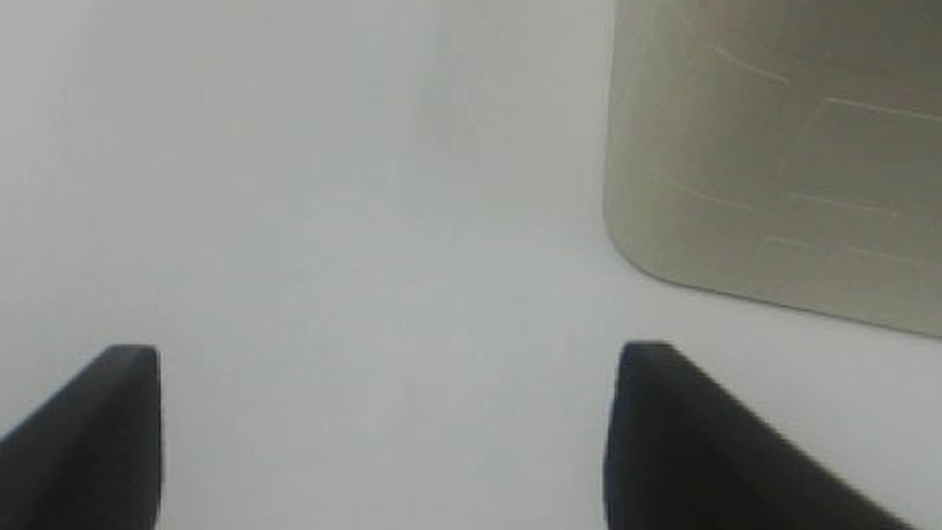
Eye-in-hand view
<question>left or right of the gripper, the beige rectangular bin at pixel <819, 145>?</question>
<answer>I'd say right.</answer>
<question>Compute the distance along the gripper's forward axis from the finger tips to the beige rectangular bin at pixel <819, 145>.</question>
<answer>Approximately 194mm.</answer>
